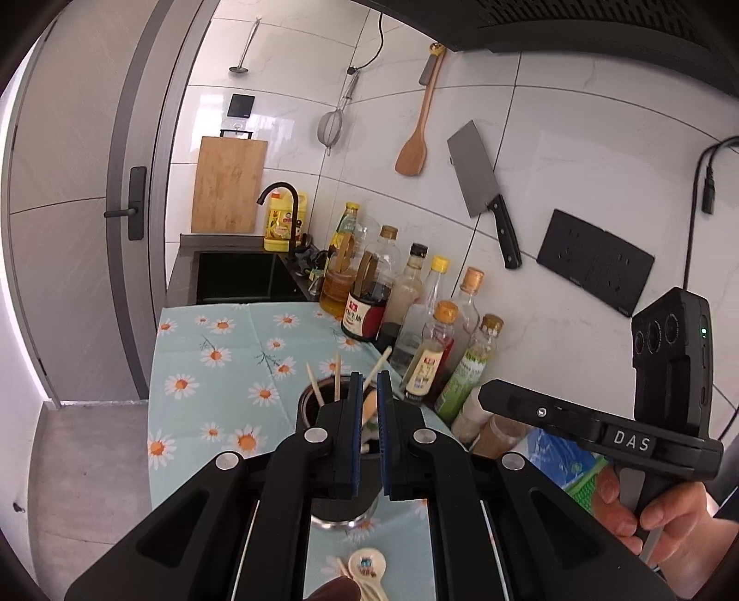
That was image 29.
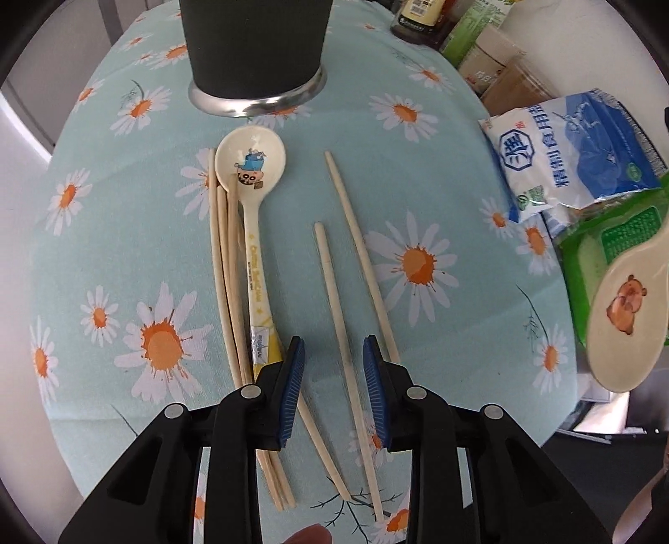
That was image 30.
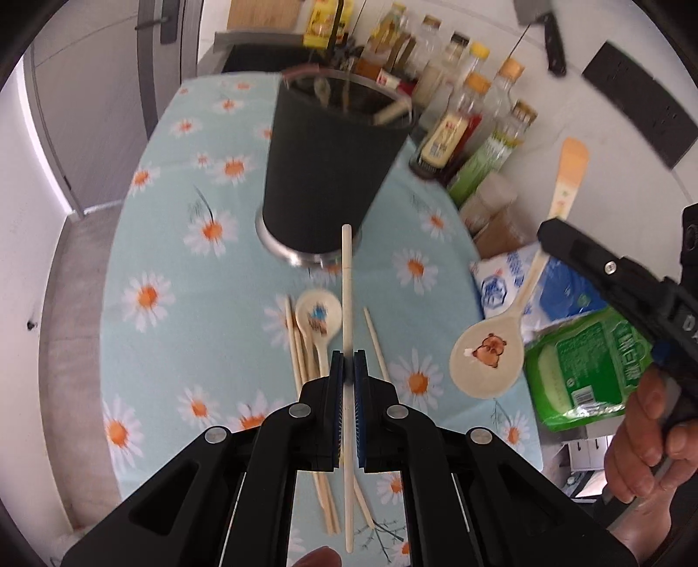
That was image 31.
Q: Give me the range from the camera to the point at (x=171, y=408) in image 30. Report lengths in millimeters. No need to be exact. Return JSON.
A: {"answer_mm": 65}
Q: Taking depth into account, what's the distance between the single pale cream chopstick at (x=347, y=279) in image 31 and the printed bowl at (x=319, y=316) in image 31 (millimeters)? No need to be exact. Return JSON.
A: {"answer_mm": 115}
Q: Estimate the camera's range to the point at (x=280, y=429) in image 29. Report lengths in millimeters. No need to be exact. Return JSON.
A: {"answer_mm": 378}
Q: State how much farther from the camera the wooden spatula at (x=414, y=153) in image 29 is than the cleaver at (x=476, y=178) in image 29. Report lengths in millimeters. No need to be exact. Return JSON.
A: {"answer_mm": 131}
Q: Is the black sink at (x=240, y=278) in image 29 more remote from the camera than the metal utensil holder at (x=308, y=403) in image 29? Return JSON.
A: {"answer": true}
